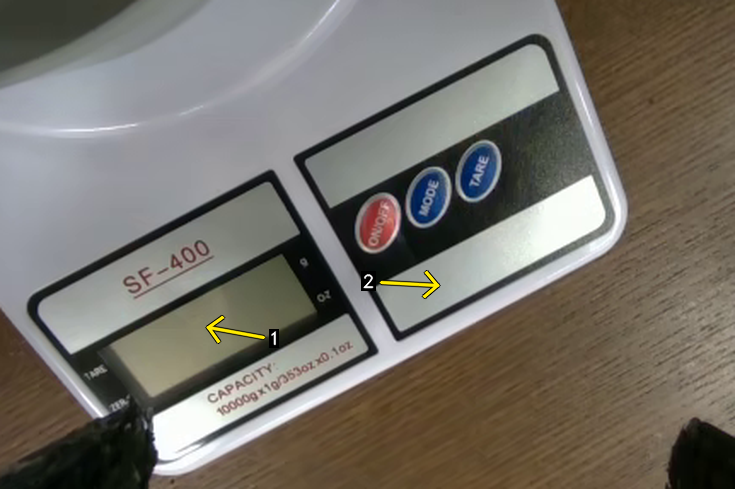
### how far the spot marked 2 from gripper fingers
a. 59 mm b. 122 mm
a.

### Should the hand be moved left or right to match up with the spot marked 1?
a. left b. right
a.

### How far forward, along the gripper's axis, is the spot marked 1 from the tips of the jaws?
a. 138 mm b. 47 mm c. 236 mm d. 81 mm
b.

